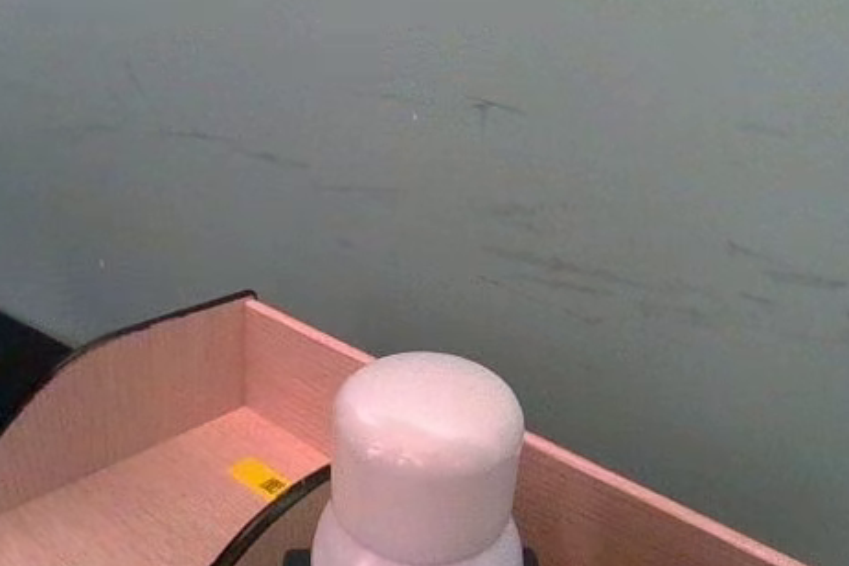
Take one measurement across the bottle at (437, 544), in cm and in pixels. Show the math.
True size ≈ 4.0 cm
Opposite edges: (313, 543), (520, 545)
Size in pixels = √((520 - 313)² + (545 - 543)²) = 207 px
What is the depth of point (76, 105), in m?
0.45
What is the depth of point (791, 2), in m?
0.23
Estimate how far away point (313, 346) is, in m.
0.29
